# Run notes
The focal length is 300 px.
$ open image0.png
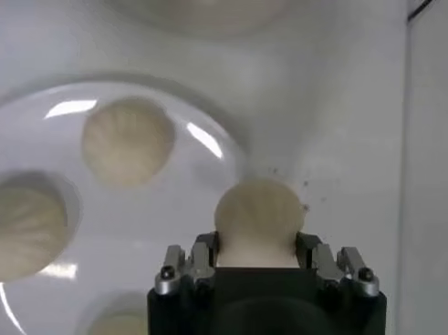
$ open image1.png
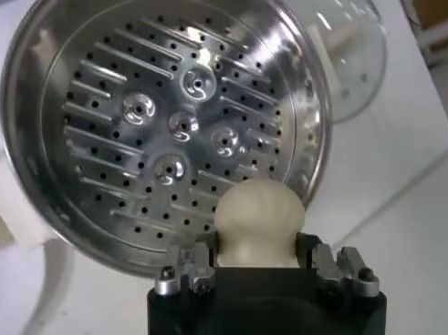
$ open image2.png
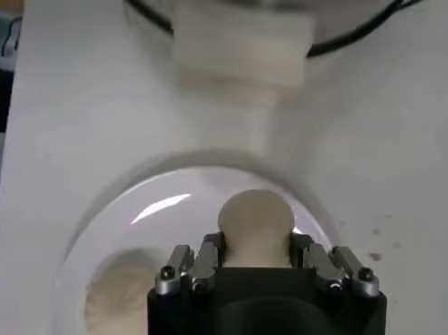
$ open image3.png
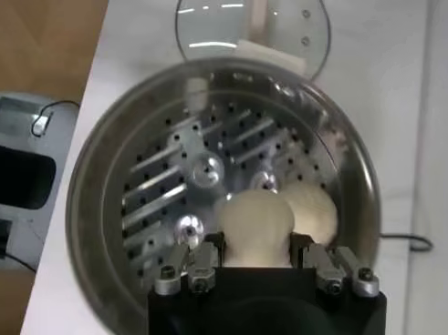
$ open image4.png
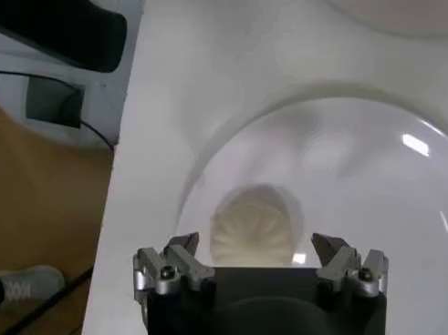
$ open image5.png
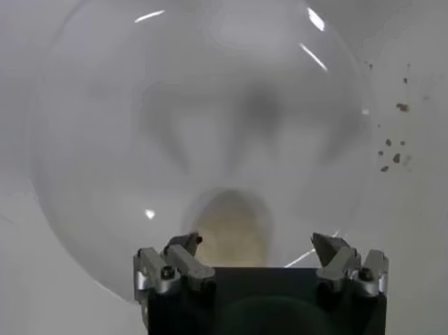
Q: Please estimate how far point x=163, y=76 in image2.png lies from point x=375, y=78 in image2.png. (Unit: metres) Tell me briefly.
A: Approximately 0.301 meters.
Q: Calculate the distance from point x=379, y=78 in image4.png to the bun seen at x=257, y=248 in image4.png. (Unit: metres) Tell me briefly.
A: I'd say 0.211 meters.
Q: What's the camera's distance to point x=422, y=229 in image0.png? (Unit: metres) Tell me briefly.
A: That's 0.340 meters.
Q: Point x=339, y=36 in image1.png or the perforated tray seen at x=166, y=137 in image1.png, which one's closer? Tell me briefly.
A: The perforated tray seen at x=166, y=137 in image1.png is in front.
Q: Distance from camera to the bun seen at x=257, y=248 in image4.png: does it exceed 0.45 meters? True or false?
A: false
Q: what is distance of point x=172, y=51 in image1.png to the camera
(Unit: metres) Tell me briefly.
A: Its depth is about 0.312 meters.
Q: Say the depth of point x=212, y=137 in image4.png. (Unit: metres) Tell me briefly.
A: It's 0.307 meters away.
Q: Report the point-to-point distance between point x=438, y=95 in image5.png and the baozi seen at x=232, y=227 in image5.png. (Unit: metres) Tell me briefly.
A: Roughly 0.265 meters.
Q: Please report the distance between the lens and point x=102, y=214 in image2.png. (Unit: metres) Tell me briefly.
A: It's 0.367 meters away.
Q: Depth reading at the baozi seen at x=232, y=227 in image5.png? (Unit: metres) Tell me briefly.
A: Close to 0.295 meters.
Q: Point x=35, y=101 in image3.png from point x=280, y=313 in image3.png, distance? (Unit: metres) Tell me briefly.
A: About 1.124 meters apart.
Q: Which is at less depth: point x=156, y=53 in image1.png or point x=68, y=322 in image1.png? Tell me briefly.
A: Point x=156, y=53 in image1.png is closer to the camera.
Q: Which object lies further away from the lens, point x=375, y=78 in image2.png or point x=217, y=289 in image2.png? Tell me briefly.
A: Point x=375, y=78 in image2.png.
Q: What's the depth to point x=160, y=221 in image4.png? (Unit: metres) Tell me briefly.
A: That's 0.310 meters.
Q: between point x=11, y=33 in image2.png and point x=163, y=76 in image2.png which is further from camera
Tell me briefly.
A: It's point x=11, y=33 in image2.png.
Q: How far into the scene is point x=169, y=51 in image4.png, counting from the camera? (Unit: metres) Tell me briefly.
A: Depth: 0.315 meters.
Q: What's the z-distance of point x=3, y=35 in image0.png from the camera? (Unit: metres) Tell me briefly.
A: I'd estimate 0.325 meters.
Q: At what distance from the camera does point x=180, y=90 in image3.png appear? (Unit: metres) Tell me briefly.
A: 0.320 meters, roughly.
